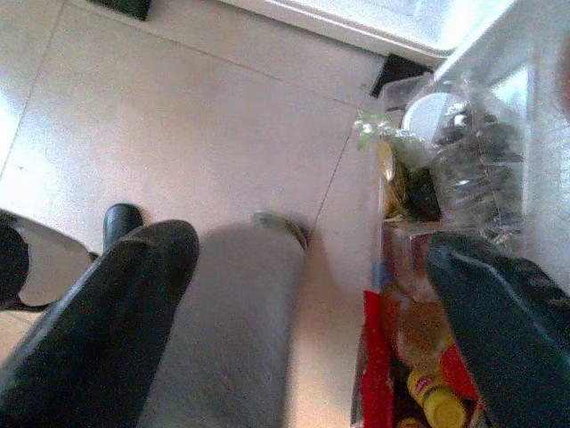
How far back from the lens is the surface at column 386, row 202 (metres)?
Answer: Around 0.408 metres.
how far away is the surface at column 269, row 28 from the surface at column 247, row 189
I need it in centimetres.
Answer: The distance is about 26.6 centimetres.
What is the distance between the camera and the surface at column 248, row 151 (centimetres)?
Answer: That's 61.0 centimetres.
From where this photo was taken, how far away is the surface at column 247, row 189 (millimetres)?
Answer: I'd say 615 millimetres.
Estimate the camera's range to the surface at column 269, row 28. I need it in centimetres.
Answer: That's 58.7 centimetres.
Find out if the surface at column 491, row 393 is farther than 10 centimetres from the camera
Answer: No
